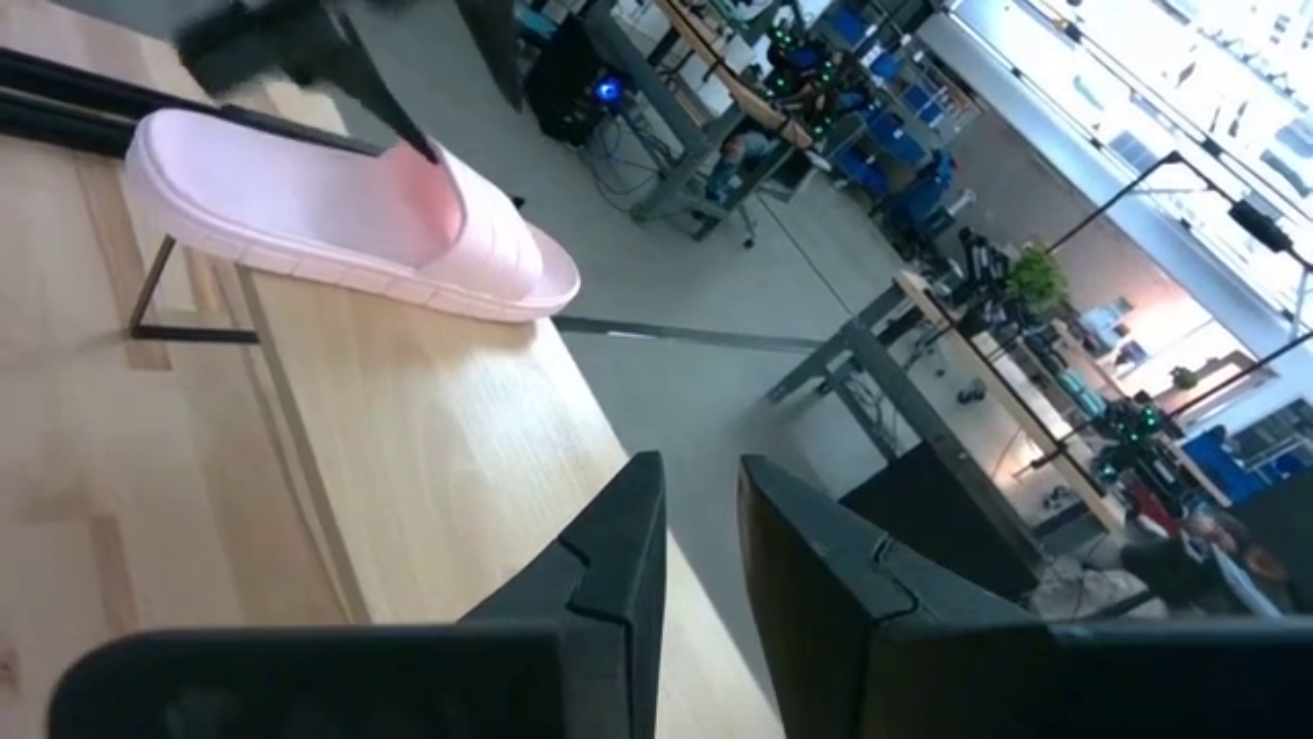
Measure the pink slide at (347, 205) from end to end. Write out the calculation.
True size ≈ 24.2 cm
Opposite edges: (125, 156), (570, 256)
Apparent size = √((570 − 125)² + (256 − 156)²) = 456 px
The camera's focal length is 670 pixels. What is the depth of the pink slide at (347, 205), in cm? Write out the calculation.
Depth = focal length × true size ÷ apparent size = 670 × 24.2 ÷ 456 = 35.6 cm
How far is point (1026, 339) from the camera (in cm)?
262.3
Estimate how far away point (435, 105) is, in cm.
283.8
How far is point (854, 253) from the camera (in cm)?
499.8
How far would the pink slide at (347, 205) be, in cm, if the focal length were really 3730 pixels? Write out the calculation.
Depth = focal length × true size ÷ apparent size = 3730 × 24.2 ÷ 456 = 198.0 cm
